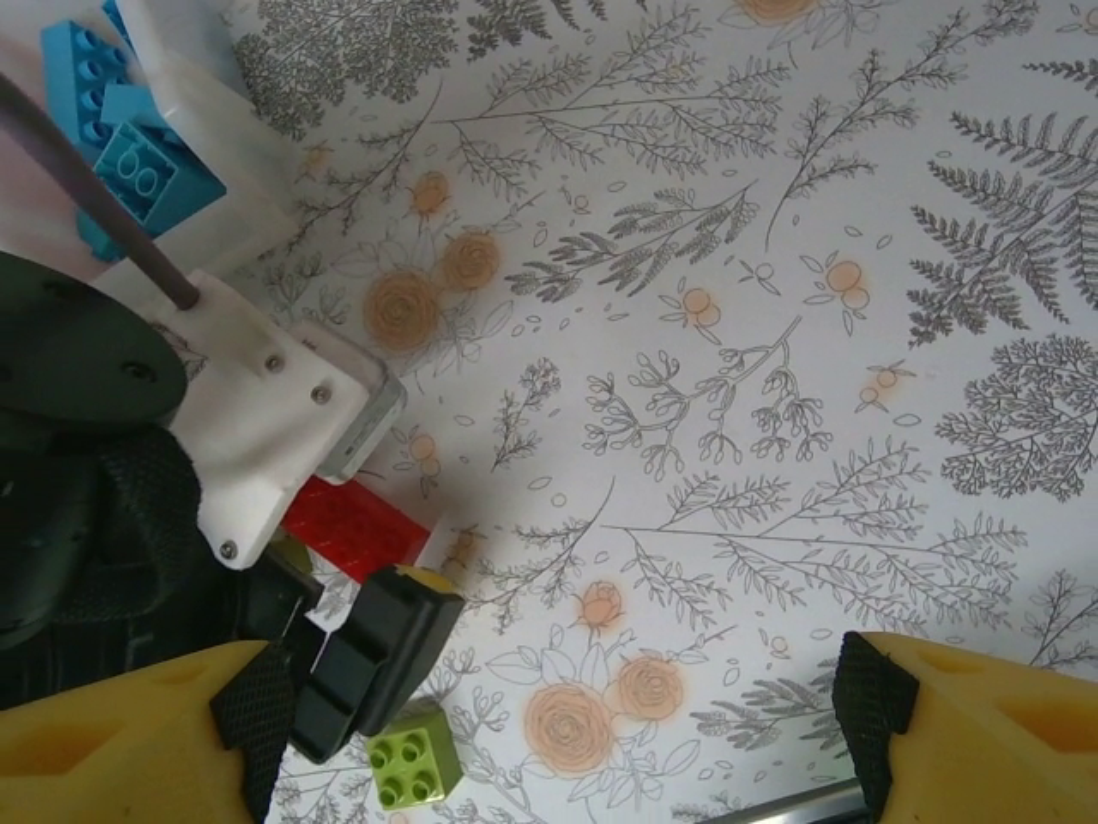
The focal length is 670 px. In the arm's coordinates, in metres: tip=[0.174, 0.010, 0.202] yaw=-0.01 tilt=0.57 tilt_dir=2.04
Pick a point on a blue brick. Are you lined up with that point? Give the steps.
Blue brick: pixel (81, 64)
Spot straight below the gripper: (687, 521)
Error right in the image ≈ -0.289 m
Error up in the image ≈ 0.228 m
Image right, in the arm's axes = (cos(yaw), sin(yaw)) = (cos(-0.01), sin(-0.01)) = (1.000, -0.010)
Image up, in the arm's axes = (-sin(yaw), cos(yaw)) = (0.010, 1.000)
Move = error right × image right + error up × image up = -0.289 × (1.000, -0.010) + 0.228 × (0.010, 1.000) = (-0.287, 0.231) m
Target = tip + move = (0.174, 0.010) + (-0.287, 0.231) = (-0.113, 0.241) m
Length of the move = √((-0.287)² + 0.231²) = 0.368 m
Lined up (within 0.02 m)? 0.368 ≥ 0.02, so no
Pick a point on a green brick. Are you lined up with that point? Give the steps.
Green brick: pixel (414, 756)
Spot straight below the gripper: (687, 521)
Error right in the image ≈ -0.118 m
Error up in the image ≈ -0.101 m
Image right, in the arm's axes = (cos(yaw), sin(yaw)) = (cos(-0.01), sin(-0.01)) = (1.000, -0.010)
Image up, in the arm's axes = (-sin(yaw), cos(yaw)) = (0.010, 1.000)
Move = error right × image right + error up × image up = -0.118 × (1.000, -0.010) + (-0.101) × (0.010, 1.000) = (-0.119, -0.100) m
Target = tip + move = (0.174, 0.010) + (-0.119, -0.100) = (0.055, -0.090) m
Length of the move = √((-0.119)² + (-0.100)²) = 0.155 m
Lined up (within 0.02 m)? 0.155 ≥ 0.02, so no
